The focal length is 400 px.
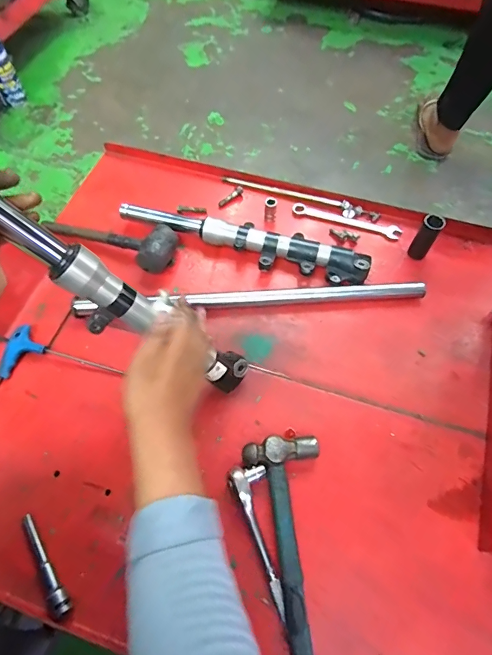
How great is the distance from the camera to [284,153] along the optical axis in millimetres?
1037

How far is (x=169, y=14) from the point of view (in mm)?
1408

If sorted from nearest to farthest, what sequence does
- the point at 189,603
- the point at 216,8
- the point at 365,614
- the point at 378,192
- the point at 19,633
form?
the point at 189,603 < the point at 365,614 < the point at 19,633 < the point at 378,192 < the point at 216,8

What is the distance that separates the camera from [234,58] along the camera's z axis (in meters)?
1.281

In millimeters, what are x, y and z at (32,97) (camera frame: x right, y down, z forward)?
(-643, -692, 1209)

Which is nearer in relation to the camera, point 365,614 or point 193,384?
point 193,384

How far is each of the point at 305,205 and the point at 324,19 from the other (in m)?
1.047

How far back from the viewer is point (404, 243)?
0.707 metres

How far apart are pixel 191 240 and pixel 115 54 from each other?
0.978 m

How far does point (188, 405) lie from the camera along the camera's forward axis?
1.319ft

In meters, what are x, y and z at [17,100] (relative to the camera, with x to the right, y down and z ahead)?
(-0.651, -0.648, 1.146)

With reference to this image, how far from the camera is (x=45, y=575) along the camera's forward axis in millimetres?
466

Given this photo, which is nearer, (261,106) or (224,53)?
(261,106)

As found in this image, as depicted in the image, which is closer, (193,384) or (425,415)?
(193,384)

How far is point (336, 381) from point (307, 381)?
0.141ft

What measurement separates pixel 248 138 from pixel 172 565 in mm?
1035

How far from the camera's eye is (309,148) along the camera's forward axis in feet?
3.422

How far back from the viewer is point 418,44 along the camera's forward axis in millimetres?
1295

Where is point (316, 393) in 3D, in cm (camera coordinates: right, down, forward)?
(10.2, 9.7, 58.6)

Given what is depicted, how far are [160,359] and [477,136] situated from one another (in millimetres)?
1131

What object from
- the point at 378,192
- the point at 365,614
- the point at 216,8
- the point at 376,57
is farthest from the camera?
the point at 216,8

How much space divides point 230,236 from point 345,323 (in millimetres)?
240

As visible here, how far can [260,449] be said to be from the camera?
516 millimetres
